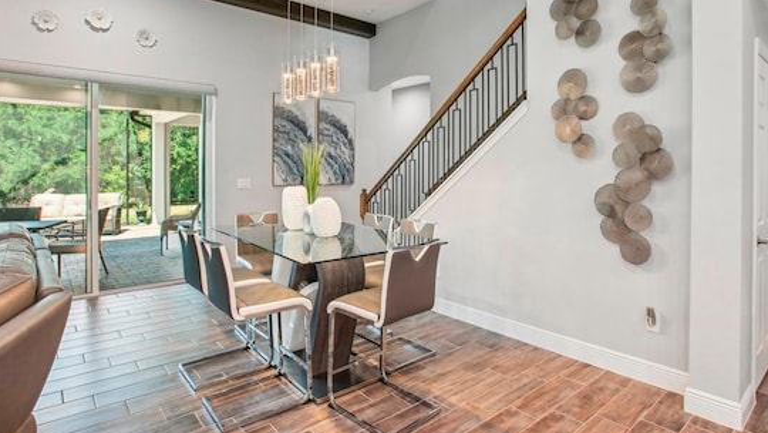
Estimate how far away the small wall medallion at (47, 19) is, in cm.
425.8
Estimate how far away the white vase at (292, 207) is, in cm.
368.4
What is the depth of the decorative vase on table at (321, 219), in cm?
335.9
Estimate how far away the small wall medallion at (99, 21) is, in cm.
453.9
